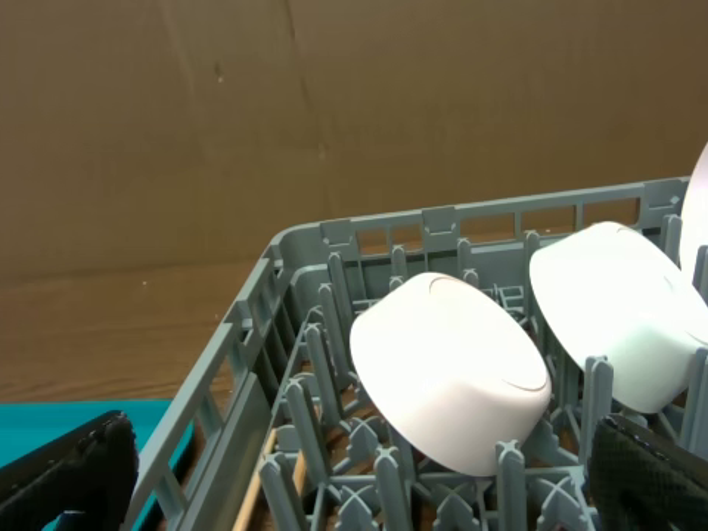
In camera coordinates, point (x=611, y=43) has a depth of 0.51m.
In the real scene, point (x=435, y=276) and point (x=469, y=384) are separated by 0.07m, point to point.
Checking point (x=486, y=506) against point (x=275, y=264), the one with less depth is point (x=486, y=506).
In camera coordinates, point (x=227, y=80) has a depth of 0.58m.
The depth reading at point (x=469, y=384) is 0.22m.
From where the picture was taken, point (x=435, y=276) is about 0.28m away.
